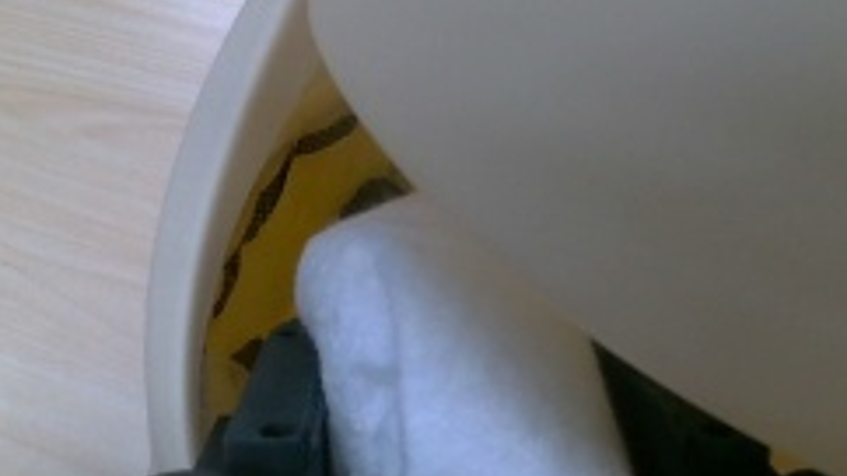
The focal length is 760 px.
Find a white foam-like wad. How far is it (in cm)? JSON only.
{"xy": [470, 414], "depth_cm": 8.1}
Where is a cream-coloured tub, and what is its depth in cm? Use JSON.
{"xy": [197, 253], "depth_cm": 9.6}
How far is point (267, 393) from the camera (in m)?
0.08
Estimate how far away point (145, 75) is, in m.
0.30
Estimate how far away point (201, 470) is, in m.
0.07
